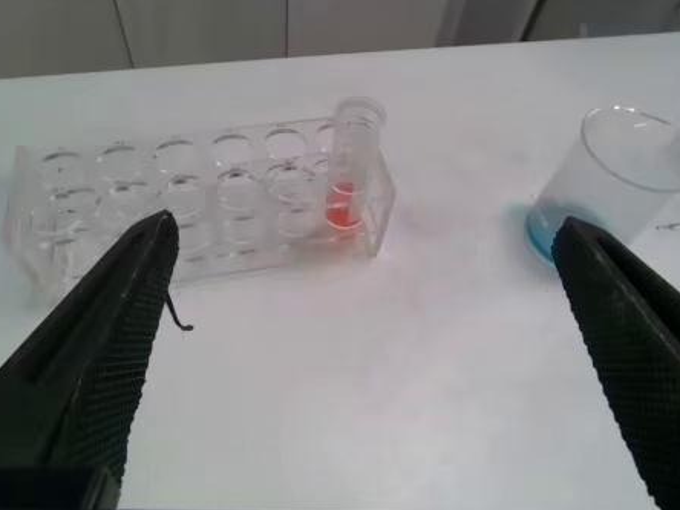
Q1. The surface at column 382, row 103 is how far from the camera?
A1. 47.1 centimeters

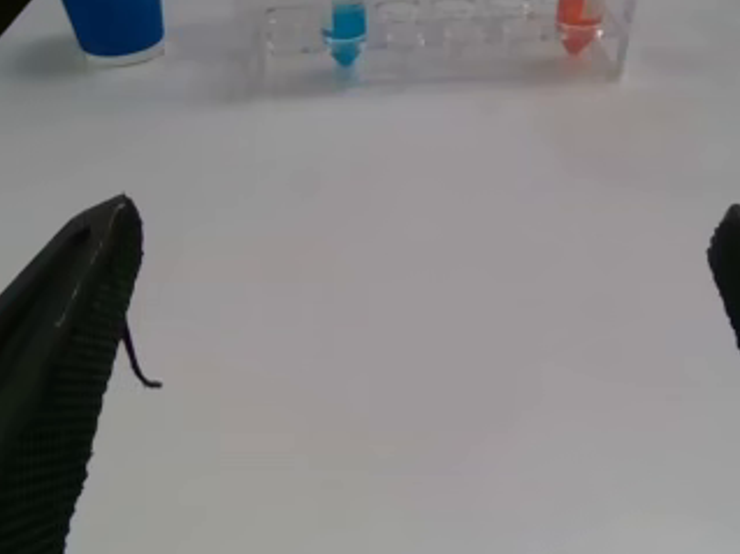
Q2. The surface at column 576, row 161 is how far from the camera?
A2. 40.3 centimeters

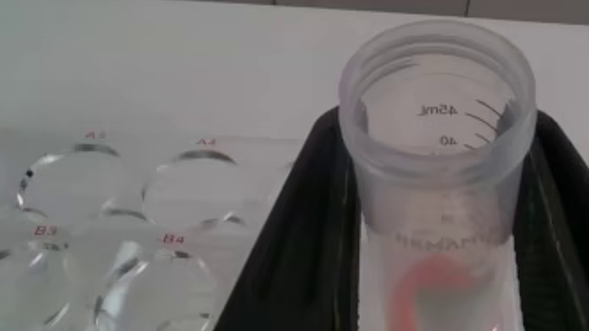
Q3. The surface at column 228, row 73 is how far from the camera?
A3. 30.5 centimeters

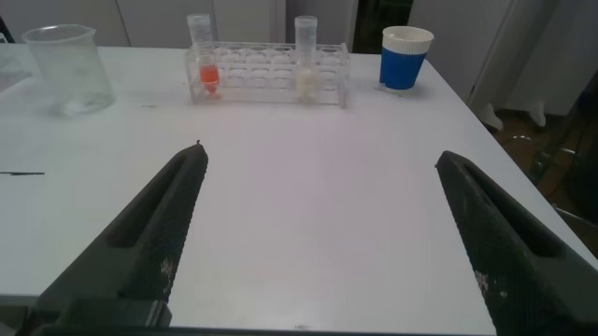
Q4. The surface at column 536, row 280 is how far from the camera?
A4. 7.0 centimeters

